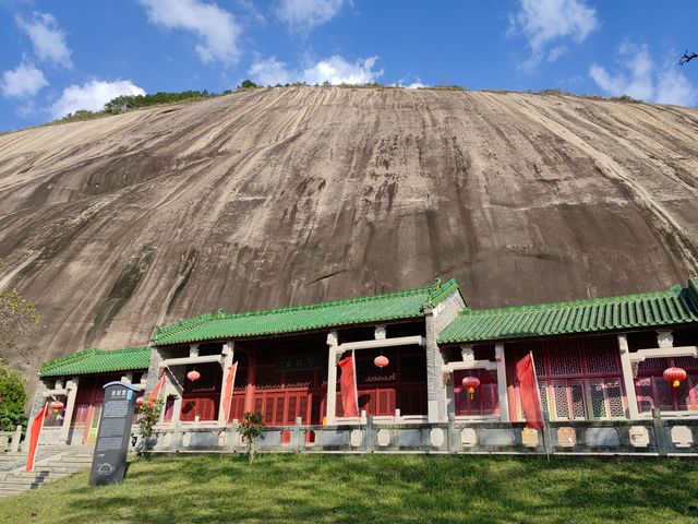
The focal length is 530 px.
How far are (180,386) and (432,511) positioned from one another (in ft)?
48.7

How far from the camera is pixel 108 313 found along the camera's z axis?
30.2m

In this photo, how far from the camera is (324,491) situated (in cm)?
1041

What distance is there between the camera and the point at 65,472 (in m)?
15.9

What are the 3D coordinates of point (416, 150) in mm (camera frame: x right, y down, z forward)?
(5469, -9116, 43438)

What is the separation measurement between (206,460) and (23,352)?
1861 centimetres

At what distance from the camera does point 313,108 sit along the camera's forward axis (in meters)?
57.2

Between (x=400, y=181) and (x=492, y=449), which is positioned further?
(x=400, y=181)

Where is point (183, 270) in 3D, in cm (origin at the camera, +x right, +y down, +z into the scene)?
(-1026, 51, 3306)

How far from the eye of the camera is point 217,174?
4309cm

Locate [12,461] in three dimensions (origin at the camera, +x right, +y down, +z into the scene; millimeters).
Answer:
(-11744, 6948, 18594)

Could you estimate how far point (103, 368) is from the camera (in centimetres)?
2288

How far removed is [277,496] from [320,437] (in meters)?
3.96

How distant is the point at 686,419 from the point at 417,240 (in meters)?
21.9

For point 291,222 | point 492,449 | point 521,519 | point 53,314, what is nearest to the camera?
point 521,519

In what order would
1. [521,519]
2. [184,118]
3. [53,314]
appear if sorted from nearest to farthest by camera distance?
[521,519], [53,314], [184,118]

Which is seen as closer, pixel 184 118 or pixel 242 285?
pixel 242 285

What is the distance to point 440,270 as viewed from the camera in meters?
29.8

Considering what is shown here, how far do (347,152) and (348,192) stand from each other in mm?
7293

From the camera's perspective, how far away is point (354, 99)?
60.1 metres

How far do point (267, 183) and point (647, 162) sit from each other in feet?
90.6

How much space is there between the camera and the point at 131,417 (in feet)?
45.4

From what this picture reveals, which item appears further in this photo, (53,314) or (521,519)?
(53,314)
